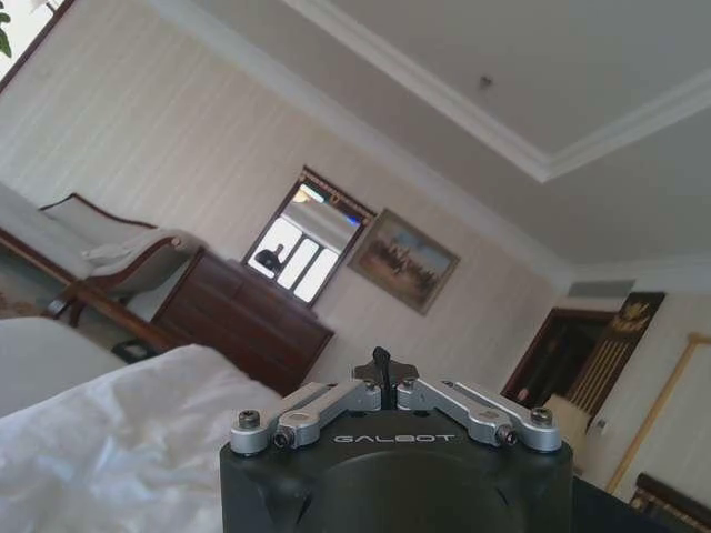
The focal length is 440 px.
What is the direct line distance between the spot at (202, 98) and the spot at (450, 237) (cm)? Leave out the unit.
237.2

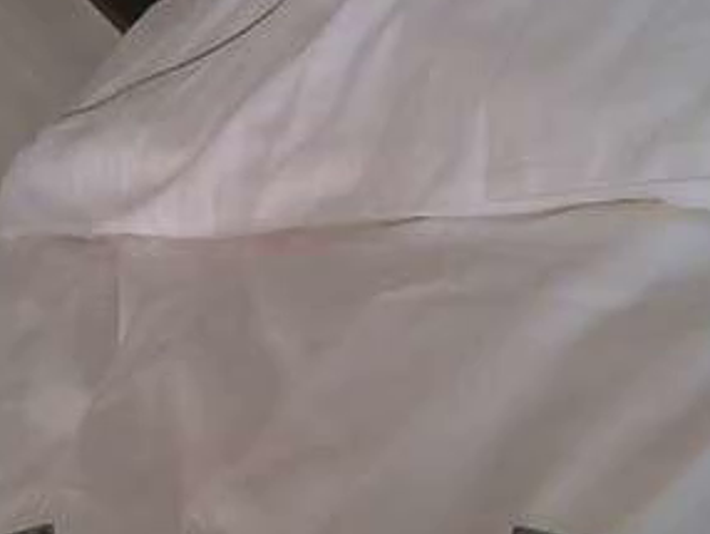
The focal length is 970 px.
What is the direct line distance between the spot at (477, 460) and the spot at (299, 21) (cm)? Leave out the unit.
36.7

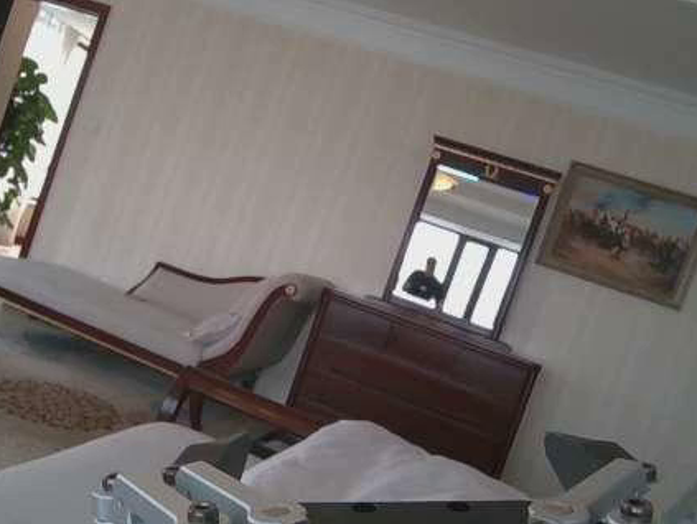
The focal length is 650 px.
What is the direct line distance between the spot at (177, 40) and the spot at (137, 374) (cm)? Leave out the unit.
206.4

